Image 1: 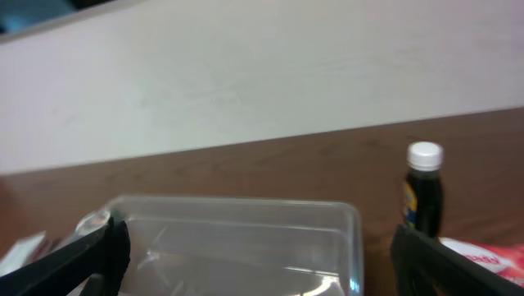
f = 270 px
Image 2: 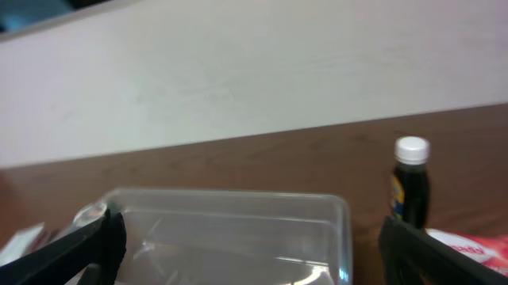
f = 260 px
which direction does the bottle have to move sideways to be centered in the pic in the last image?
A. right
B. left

B

